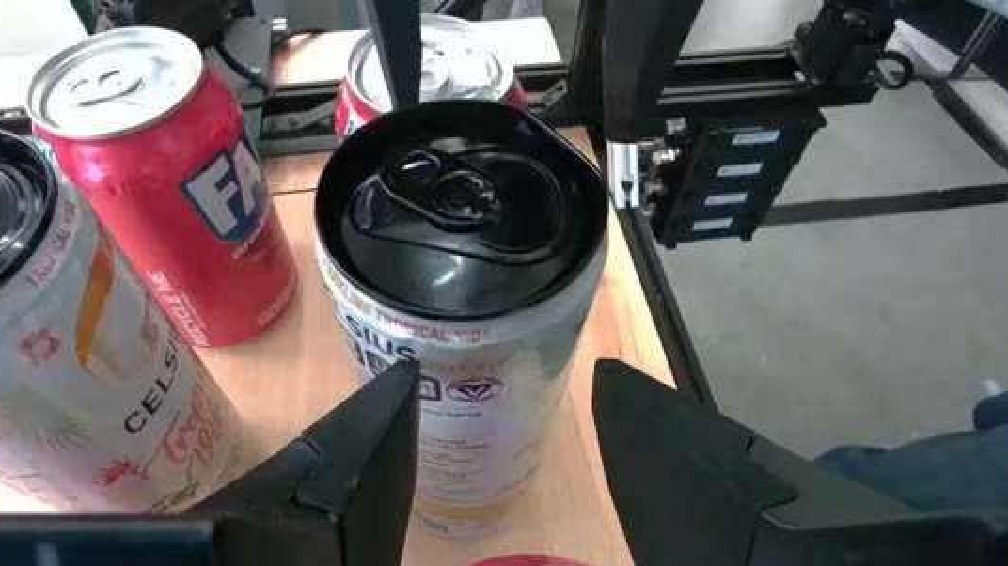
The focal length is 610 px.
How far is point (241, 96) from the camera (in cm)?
56.7
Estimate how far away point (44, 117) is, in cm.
18.3
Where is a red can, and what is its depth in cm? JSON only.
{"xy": [179, 185], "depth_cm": 19.6}
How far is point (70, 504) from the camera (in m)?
0.16
